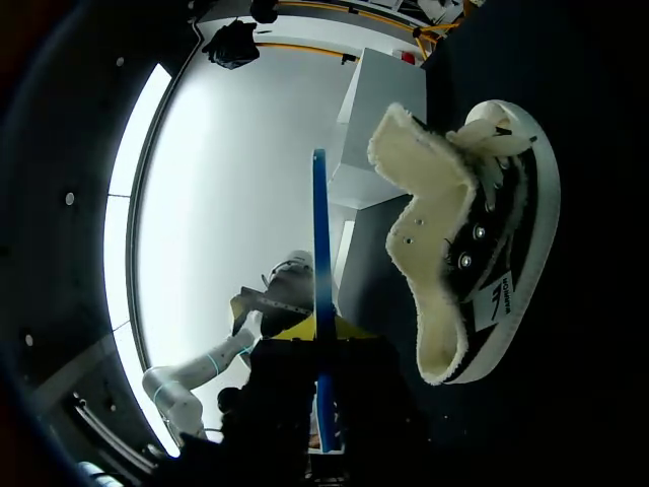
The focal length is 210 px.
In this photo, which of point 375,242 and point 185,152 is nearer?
point 375,242

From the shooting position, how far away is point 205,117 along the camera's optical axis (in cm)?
138.8

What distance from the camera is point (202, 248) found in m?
1.506

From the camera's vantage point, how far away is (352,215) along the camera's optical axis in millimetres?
1597

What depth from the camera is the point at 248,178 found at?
4.889ft

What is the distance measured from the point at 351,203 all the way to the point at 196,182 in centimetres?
145.8

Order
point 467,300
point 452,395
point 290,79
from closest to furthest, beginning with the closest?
1. point 467,300
2. point 452,395
3. point 290,79

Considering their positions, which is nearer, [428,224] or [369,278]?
[428,224]

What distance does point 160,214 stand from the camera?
144.4 cm

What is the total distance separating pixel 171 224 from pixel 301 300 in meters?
1.741

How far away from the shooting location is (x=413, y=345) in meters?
0.252

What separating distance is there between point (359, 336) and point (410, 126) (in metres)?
0.106

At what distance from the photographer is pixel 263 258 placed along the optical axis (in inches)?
61.59

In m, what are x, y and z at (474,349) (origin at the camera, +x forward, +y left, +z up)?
(0.109, -0.104, -0.076)

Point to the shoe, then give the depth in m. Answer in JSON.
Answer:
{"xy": [446, 223], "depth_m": 0.148}

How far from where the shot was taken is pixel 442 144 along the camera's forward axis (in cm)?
8.7

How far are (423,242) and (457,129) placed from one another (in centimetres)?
20.4

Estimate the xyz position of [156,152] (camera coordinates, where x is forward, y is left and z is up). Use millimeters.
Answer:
(1378, 1580, 825)
